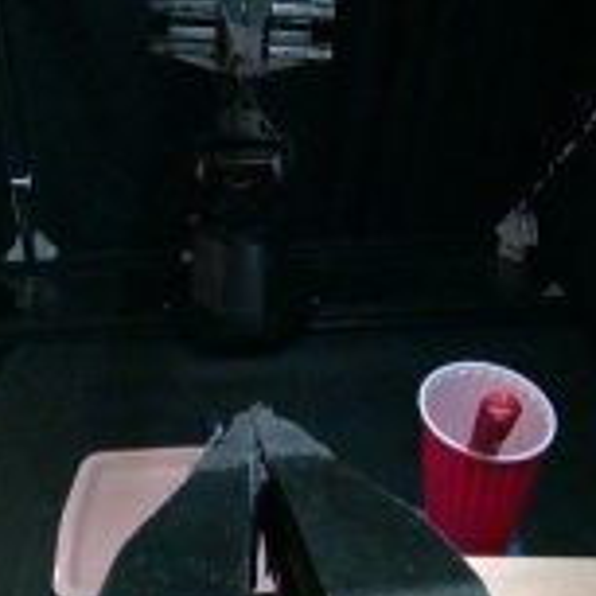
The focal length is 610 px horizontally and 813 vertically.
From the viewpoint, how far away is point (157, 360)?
74.9cm

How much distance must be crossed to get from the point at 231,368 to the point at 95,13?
414 mm

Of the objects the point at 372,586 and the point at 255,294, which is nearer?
the point at 372,586

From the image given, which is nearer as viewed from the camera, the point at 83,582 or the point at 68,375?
the point at 83,582

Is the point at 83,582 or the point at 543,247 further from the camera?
the point at 543,247

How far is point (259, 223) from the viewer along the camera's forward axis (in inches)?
29.16

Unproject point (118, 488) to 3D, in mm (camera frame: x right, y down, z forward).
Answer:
(-173, 138, 568)

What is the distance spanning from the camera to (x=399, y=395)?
71.3 cm

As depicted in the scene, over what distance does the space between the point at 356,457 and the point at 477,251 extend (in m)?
0.47

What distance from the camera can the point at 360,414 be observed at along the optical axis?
680 millimetres

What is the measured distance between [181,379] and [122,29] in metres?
0.39

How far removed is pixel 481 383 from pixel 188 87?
551 millimetres

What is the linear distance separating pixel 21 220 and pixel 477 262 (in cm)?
68.5

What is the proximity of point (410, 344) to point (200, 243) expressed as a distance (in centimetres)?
28.4

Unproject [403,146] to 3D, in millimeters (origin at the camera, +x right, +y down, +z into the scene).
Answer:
(152, -166, 941)

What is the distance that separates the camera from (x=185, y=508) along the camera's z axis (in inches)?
3.75

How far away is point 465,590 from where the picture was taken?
0.08 m

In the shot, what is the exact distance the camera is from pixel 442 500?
47.7 cm

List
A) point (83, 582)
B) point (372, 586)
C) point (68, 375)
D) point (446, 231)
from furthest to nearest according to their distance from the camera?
point (446, 231) → point (68, 375) → point (83, 582) → point (372, 586)

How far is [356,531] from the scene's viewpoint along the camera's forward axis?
89mm

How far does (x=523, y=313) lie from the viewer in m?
0.86

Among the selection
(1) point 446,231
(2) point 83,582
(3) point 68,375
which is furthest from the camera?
(1) point 446,231

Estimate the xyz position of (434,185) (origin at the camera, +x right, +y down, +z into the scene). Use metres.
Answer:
(0.204, -0.127, 0.972)
